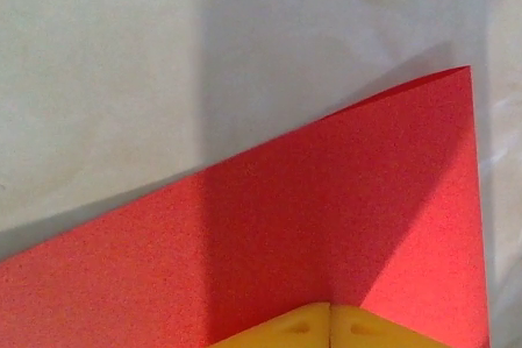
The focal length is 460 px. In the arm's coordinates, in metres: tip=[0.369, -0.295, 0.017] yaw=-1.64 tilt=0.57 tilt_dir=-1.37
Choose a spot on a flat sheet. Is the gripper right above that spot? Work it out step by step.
Flat sheet: at (345, 192)
Spot straight below the gripper: (326, 324)
Offset right in the image ≈ 0.002 m
Offset up in the image ≈ 0.029 m
Image right, in the arm's axes = (cos(yaw), sin(yaw)) = (cos(-1.64), sin(-1.64)) = (-0.069, -0.998)
Image up, in the arm's axes = (-sin(yaw), cos(yaw)) = (0.998, -0.069)
Move = offset right × image right + offset up × image up = 0.002 × (-0.069, -0.998) + 0.029 × (0.998, -0.069) = (0.029, -0.004) m
New position = tip + move = (0.369, -0.295) + (0.029, -0.004) = (0.398, -0.299) m
Length of the move = √(0.029² + (-0.004)²) = 0.029 m
Lined up (within 0.02 m)? 0.029 ≥ 0.02, so no
